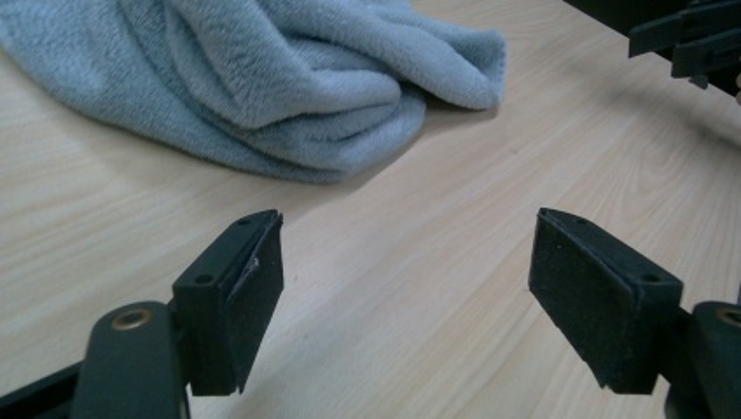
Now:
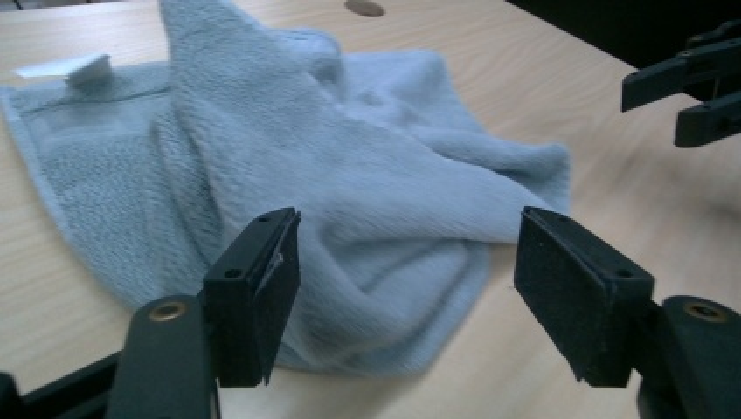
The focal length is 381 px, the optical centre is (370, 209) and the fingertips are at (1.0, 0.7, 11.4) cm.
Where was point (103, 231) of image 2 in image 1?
[46, 39]
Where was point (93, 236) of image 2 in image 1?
[34, 42]
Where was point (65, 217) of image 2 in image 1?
[5, 25]
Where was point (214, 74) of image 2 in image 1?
out of view
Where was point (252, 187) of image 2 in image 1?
out of view
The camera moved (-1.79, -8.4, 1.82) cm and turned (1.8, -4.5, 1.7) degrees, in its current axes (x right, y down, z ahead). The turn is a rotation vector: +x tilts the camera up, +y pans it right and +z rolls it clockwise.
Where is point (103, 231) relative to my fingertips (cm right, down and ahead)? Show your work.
In image 1: (46, 39)
Lens distortion: small
Corrected for the turn = (46, 39) rotated by (-1.8, 4.5, -1.7) degrees = (94, 71)
Shift in y = 71 - 231 = -160 px
Pixels from centre = 71 - 209 = -138 px
Depth = (focal length × move down - pixels from centre × move ahead) / shift = (381 × (-8.4) - (-138) × 1.82) / (-160) = (-3200.4 - (-251.16)) / (-160) = -2949.24 / (-160) = 18.4 cm
Right of the camera = (x - centre x) × depth / focal length = (103 - 370) × 18.4 / 381 = -12.9 cm
Down from the camera = (y - centre y) × depth / focal length = (231 - 209) × 18.4 / 381 = 1.1 cm
From the fingertips = (right, down, depth) - fingertips = (-12.9, 1.1, 18.4) - (1.0, 0.7, 11.4) = (-13.9, 0.4, 7.0) cm
Between the fingers? no
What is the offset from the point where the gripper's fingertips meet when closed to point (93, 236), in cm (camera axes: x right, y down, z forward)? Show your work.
In image 1: (34, 42)
Lens distortion: small
Corrected for the turn = (34, 42) rotated by (-1.8, 4.5, -1.7) degrees = (83, 75)
Shift in y = 75 - 236 = -161 px
Pixels from centre = 75 - 209 = -134 px
Depth = (focal length × move down - pixels from centre × move ahead) / shift = (381 × (-8.4) - (-134) × 1.82) / (-161) = (-3200.4 - (-243.88)) / (-161) = -2956.52 / (-161) = 18.4 cm
Right of the camera ≈ -13.6 cm
Down from the camera ≈ 1.3 cm
From the fingertips = (right, down, depth) - fingertips = (-13.6, 1.3, 18.4) - (1.0, 0.7, 11.4) = (-14.6, 0.6, 7.0) cm
Between the fingers? no
